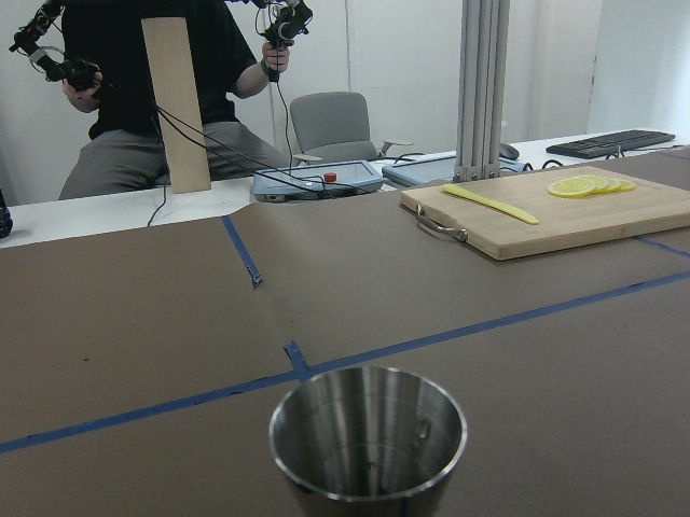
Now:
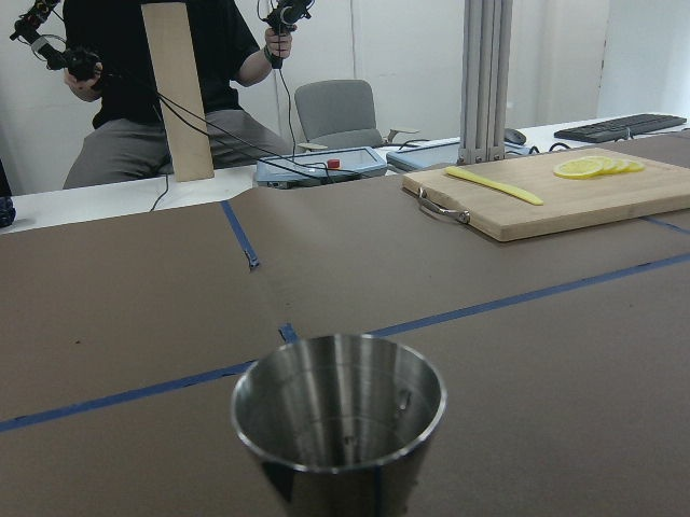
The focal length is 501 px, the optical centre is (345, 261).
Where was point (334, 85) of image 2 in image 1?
[329, 97]
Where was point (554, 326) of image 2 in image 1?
[552, 346]
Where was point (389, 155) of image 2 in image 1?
[385, 169]
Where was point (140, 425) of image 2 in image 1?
[152, 444]
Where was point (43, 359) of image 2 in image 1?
[52, 376]
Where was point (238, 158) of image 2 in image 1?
[234, 170]
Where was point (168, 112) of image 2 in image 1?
[167, 125]
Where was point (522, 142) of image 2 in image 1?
[515, 157]
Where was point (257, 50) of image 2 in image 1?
[254, 63]
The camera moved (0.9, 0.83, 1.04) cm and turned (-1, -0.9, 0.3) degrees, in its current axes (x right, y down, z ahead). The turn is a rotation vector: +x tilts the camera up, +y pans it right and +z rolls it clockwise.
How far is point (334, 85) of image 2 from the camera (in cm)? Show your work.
In image 1: (329, 97)
Lens distortion: small
Corrected for the turn = (329, 97) rotated by (1, 0.9, -0.3) degrees = (336, 87)
Shift in x = 336 - 334 = 2 px, too small to triangulate
Estimated depth ≈ 240.2 cm
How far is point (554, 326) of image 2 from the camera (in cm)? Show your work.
In image 1: (552, 346)
Lens distortion: small
Corrected for the turn = (552, 346) rotated by (1, 0.9, -0.3) degrees = (561, 336)
Shift in y = 336 - 326 = 10 px
Pixels from centre = 336 - 261 = 75 px
Depth = (focal length · move down - pixels from centre · move ahead) / shift = (501 · 0.83 - 75 · 1.04) / 10 = (415.83 - 78) / 10 = 337.83 / 10 = 33.8 cm
